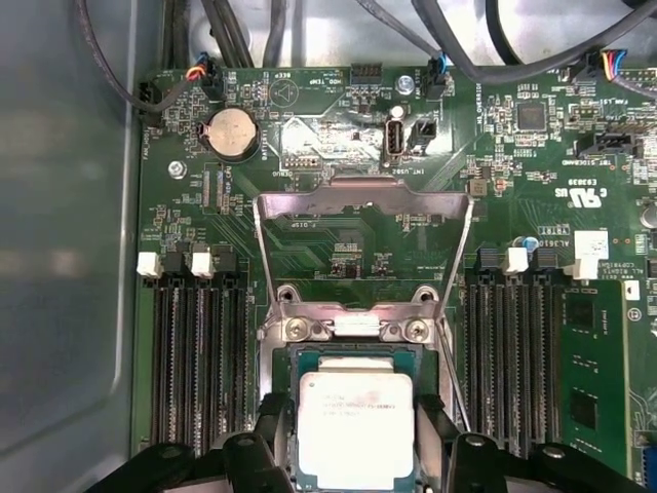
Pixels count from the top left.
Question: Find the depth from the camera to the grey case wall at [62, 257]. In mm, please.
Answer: 127

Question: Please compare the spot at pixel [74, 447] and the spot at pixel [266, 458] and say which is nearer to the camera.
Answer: spot at pixel [266, 458]

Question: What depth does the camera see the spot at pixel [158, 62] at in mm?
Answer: 183

